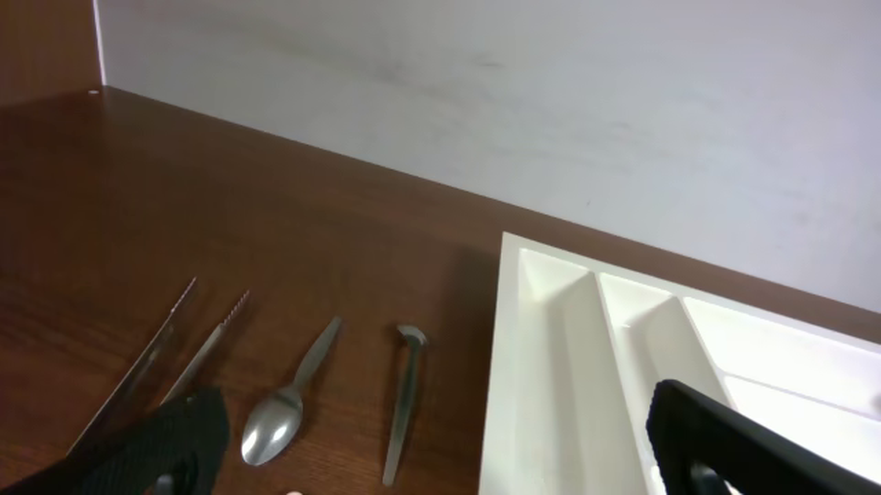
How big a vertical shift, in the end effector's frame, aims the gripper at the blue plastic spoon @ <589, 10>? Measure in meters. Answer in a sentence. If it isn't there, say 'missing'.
missing

Do you see a small spoon anywhere?
yes

